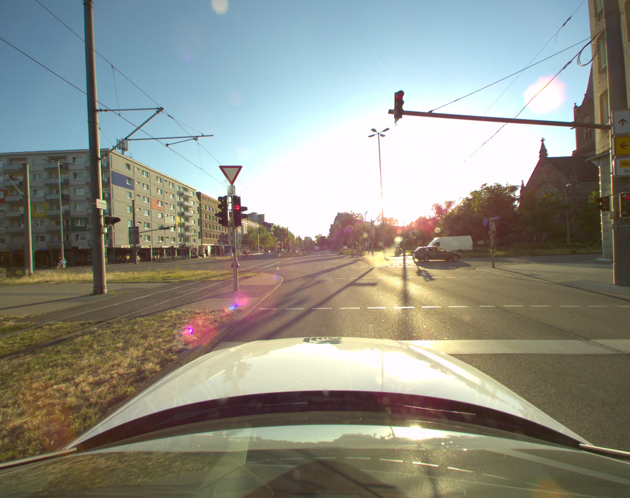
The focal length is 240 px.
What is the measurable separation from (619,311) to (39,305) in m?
15.4

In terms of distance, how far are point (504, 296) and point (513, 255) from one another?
24.3 m

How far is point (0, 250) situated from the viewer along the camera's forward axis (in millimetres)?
43453

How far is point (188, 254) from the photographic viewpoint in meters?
67.7

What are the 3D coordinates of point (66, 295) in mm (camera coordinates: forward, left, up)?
(8888, 9525, -1775)

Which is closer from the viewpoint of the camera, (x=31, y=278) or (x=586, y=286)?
(x=586, y=286)

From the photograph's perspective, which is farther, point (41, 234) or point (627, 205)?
point (627, 205)

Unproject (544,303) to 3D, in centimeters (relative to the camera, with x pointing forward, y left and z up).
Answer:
(622, -595, -145)

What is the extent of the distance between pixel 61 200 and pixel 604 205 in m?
66.1

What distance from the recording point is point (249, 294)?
26.4 ft

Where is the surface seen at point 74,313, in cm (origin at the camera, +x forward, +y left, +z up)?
(646, 671, -177)

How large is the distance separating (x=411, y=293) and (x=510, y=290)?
3477 millimetres

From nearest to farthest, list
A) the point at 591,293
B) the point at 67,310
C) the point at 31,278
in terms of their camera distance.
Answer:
the point at 67,310 < the point at 591,293 < the point at 31,278

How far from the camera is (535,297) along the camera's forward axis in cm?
691

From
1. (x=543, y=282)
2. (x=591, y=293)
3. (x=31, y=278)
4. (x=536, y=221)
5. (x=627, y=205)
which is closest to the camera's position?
(x=591, y=293)

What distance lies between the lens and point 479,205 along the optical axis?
44003 mm

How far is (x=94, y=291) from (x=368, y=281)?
10.7 metres

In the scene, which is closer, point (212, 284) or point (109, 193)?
point (212, 284)

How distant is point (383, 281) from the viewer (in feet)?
34.6

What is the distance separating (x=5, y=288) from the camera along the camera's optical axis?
1099 cm

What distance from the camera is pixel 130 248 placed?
5011cm

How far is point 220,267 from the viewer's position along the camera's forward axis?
2126 centimetres

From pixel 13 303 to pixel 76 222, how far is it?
50640 mm
